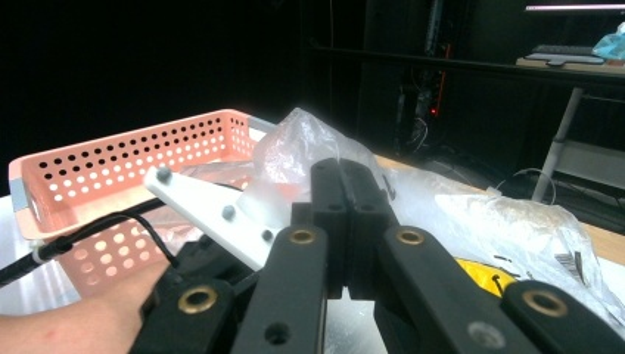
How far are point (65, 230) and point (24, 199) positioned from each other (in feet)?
0.282

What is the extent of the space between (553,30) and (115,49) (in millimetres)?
1817

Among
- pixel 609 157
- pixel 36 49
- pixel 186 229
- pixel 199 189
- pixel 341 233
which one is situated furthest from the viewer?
pixel 609 157

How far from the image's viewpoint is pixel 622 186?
4.149 feet

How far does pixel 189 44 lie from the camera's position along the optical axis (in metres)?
1.126

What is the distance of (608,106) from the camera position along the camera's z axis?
124.0 centimetres

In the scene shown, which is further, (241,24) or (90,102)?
(241,24)

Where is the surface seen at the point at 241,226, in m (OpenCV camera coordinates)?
(-0.030, 0.021, 0.134)

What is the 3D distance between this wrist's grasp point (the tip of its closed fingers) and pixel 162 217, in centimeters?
26.0

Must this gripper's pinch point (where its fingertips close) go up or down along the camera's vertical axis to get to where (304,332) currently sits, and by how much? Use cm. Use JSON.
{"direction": "down", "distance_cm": 1.7}

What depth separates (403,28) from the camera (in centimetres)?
154.0

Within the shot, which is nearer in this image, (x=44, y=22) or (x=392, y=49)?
(x=44, y=22)

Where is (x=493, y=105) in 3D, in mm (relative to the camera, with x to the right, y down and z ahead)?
(914, -360, 1611)

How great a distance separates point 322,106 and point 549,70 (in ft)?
3.082

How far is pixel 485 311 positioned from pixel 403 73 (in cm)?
195.0

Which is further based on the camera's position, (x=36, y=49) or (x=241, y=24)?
(x=241, y=24)

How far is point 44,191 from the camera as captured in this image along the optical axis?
0.398 m

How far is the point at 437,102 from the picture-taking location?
1921 mm

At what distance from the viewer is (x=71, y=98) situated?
0.891 metres

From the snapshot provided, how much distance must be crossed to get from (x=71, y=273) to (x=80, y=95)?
840 mm

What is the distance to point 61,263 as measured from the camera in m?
0.263

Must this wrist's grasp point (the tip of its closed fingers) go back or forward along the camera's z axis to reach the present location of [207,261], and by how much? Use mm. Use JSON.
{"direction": "forward", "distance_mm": 25}

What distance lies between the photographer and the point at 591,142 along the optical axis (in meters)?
1.313

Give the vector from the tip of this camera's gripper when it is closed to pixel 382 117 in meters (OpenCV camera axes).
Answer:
(0.367, -0.324, 1.600)

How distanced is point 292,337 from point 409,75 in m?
2.021

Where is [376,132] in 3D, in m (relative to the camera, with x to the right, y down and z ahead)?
(0.350, -0.242, 1.739)

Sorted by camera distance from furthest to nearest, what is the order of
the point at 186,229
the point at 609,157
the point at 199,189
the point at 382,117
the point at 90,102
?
the point at 382,117 → the point at 609,157 → the point at 90,102 → the point at 186,229 → the point at 199,189
